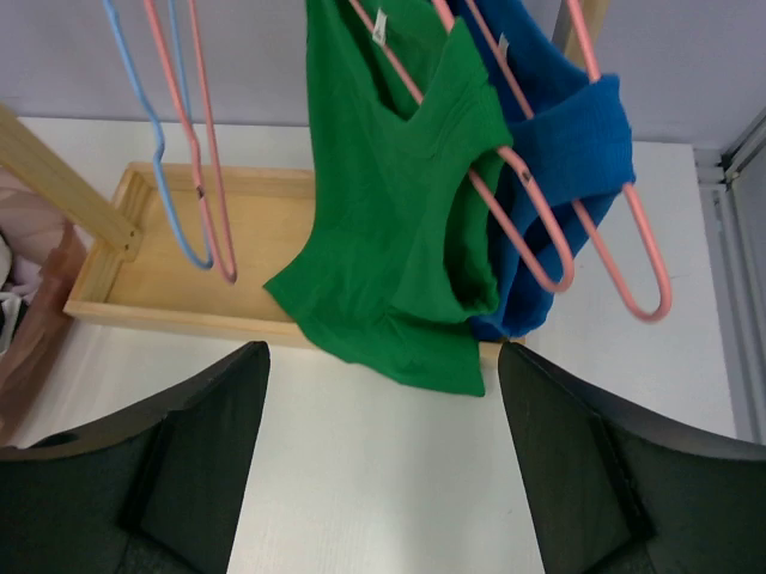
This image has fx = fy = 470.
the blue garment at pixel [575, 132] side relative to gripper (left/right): Right
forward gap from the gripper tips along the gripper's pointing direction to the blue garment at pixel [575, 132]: 97 millimeters
